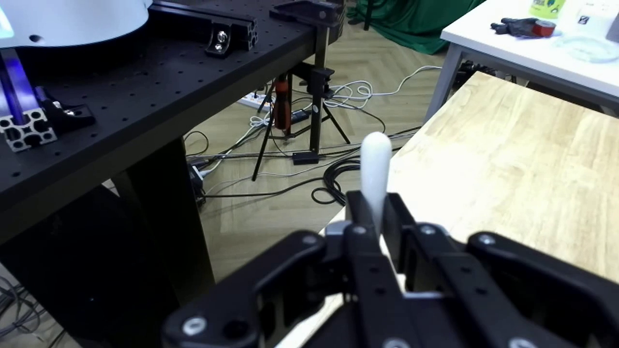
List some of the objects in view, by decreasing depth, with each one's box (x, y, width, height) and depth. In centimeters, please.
1. white power strip: [237, 92, 33, 21], 187.8 cm
2. black cable: [311, 155, 49, 51], 150.0 cm
3. black cable: [0, 276, 45, 61], 101.4 cm
4. black glove: [491, 18, 52, 20], 95.8 cm
5. red tape roll: [532, 20, 24, 17], 94.5 cm
6. black tripod: [252, 28, 99, 153], 53.3 cm

